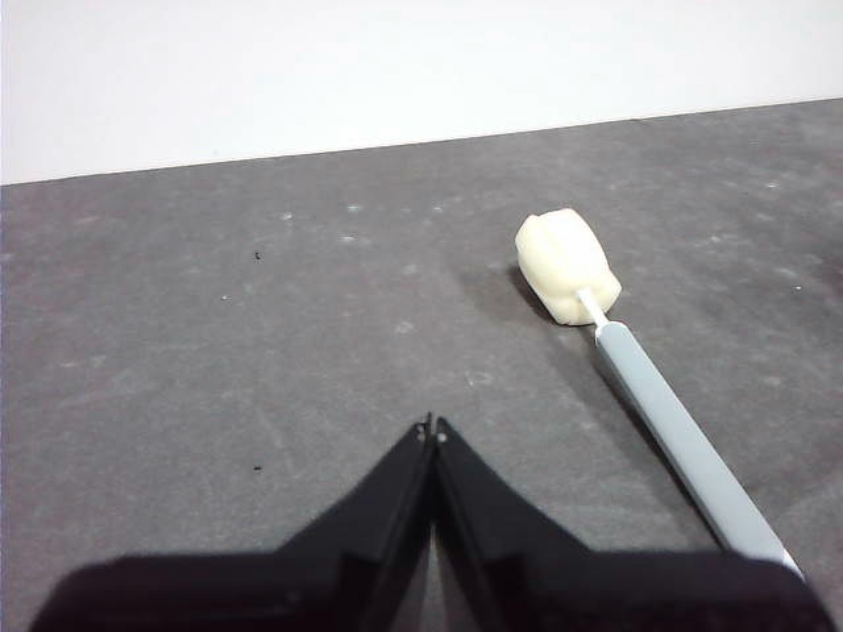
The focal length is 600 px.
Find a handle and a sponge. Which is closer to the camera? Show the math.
Handle: at (730, 510), depth ~ 24.6 cm
Sponge: at (563, 262), depth ~ 37.8 cm
Compare the depths: 24.6 < 37.8
Answer: handle
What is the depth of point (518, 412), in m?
0.322
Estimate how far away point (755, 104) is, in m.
0.830
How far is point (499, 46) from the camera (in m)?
0.708
